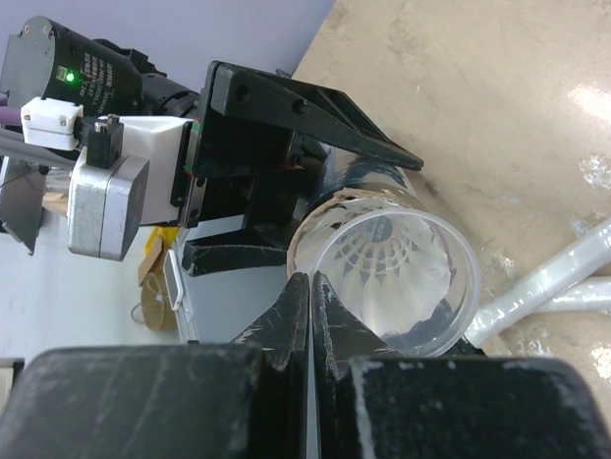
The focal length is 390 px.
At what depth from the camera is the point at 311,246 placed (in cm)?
16.2

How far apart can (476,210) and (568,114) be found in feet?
0.389

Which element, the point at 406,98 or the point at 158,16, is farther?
the point at 158,16

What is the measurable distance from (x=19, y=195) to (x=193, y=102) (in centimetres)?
97.3

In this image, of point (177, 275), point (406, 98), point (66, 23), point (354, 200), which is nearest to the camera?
point (354, 200)

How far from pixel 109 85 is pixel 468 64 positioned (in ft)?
1.248

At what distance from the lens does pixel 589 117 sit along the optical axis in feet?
1.086

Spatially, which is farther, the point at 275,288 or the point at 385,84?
the point at 275,288

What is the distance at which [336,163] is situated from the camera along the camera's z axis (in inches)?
8.91

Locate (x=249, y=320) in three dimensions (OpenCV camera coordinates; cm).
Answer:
(-10.0, 16.2, 68.7)

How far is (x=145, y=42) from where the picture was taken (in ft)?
2.102

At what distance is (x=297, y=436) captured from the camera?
6.7 cm

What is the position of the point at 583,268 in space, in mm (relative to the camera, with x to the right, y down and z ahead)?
(209, 30, 283)

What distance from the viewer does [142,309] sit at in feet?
8.002

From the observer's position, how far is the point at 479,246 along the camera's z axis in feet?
1.284

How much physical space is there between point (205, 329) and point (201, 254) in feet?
2.111

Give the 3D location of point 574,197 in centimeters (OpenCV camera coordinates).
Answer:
(23.6, -2.9, 33.1)

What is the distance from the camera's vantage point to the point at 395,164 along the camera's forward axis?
0.224m

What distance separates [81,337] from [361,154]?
8.470 feet

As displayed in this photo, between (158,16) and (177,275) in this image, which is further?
(177,275)

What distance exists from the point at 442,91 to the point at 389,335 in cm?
38.3

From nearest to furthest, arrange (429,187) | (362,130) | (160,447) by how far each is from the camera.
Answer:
(160,447) → (362,130) → (429,187)

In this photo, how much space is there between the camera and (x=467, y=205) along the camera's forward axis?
1.344ft
